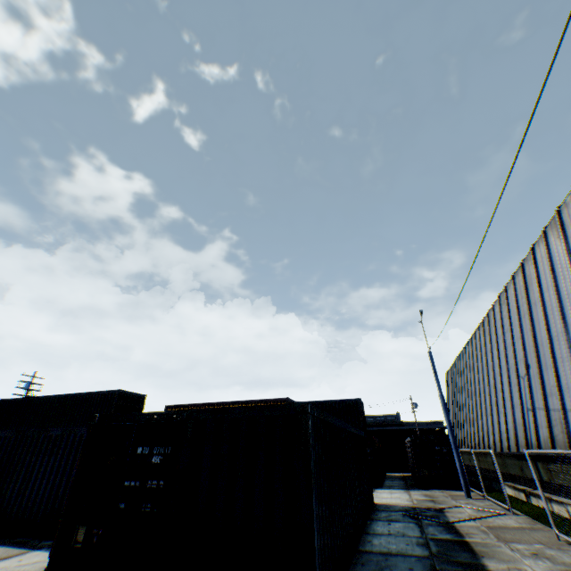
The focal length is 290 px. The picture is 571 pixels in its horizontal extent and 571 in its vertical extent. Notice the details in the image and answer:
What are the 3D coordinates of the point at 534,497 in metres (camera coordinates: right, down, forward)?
(11.18, 9.50, 12.80)

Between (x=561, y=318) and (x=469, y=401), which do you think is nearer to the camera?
(x=561, y=318)

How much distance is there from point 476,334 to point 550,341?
1331cm

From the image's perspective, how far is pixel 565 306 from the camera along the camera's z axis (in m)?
11.8

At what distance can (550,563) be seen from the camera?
6.38 metres

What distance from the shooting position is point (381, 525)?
974cm

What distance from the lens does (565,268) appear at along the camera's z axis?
469 inches

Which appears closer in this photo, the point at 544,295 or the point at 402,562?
the point at 402,562

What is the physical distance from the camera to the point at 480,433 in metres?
22.9

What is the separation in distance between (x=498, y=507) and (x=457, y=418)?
71.5 feet

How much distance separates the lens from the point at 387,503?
13516mm

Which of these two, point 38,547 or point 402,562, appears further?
point 38,547

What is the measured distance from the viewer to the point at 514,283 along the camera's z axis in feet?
56.4

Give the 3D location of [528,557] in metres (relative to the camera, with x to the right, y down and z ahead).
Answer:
(5.75, 6.43, 6.76)

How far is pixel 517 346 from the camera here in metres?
16.5

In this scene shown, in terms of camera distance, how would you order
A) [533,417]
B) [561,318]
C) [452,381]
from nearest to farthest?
[561,318] < [533,417] < [452,381]

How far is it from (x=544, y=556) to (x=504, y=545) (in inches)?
38.0

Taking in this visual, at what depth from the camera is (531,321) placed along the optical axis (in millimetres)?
14703

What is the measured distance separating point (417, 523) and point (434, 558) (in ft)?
12.7

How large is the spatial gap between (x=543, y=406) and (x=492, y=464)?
1081cm

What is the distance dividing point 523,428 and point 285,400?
50.5 feet

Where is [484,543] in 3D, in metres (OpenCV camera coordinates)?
(5.40, 6.99, 7.73)

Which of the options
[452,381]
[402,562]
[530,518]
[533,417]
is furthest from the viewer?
[452,381]
